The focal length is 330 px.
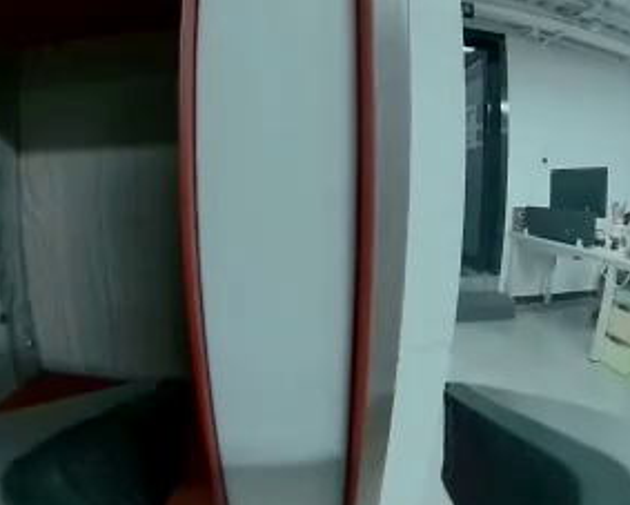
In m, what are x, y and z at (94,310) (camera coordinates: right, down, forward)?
(-0.127, 0.036, 0.174)

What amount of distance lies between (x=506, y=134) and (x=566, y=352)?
1922 millimetres

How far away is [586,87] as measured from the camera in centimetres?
264.8

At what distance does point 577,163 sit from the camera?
9.203 ft

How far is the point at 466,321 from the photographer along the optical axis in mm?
2735

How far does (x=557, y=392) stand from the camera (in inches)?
68.55

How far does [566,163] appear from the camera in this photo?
2.807 metres

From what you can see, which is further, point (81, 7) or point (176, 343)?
point (176, 343)

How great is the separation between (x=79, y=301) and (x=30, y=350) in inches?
1.88

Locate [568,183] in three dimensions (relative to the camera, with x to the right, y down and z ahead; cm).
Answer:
(198.0, -48.8, 223.9)

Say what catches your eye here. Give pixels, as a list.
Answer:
- book [274,199]

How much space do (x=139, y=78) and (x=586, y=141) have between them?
156.04 inches

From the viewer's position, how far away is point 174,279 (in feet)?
0.587

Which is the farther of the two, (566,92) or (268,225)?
(566,92)

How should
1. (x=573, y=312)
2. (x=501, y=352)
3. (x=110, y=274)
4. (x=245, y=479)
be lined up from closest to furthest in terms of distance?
(x=245, y=479)
(x=110, y=274)
(x=501, y=352)
(x=573, y=312)

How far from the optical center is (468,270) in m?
3.088

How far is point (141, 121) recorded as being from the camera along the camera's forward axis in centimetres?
20.6

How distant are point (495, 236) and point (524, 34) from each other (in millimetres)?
1985
